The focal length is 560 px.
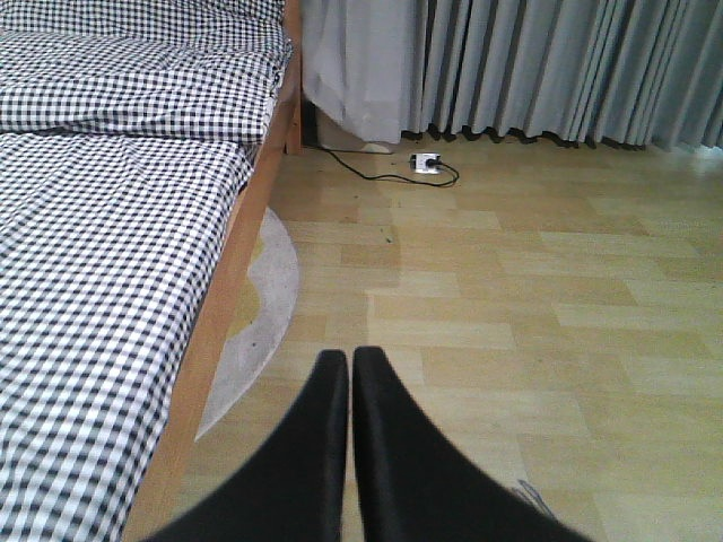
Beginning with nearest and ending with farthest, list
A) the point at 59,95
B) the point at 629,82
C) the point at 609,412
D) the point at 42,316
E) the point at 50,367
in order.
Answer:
the point at 50,367
the point at 42,316
the point at 59,95
the point at 609,412
the point at 629,82

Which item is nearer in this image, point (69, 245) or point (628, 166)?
point (69, 245)

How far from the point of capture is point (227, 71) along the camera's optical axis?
1.215 metres

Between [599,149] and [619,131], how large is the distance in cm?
10.7

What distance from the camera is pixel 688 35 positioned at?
2.240 m

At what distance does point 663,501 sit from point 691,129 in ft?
6.199

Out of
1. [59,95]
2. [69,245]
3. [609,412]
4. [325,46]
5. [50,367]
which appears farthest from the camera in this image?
[325,46]

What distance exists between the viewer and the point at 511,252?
5.920 feet

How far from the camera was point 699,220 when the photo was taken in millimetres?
2015

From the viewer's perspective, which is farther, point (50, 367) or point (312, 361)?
point (312, 361)

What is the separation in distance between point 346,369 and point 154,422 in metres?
0.641

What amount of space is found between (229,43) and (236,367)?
903 mm

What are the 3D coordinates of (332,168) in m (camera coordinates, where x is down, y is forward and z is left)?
(-0.283, 2.019, 0.059)

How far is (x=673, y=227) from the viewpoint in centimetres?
196.9

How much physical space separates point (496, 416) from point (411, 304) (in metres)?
0.405

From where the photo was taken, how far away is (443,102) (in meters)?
2.166

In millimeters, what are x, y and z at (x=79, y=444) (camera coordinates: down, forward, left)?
(208, 594, 284)

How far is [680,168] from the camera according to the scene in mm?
2366

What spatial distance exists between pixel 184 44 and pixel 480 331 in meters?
1.083

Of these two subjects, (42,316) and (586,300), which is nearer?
(42,316)

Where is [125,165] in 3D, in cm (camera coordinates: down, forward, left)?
(-14.9, 102.6, 40.7)

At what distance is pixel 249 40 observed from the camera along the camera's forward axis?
1.591 m

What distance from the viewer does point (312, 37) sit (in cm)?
182.2
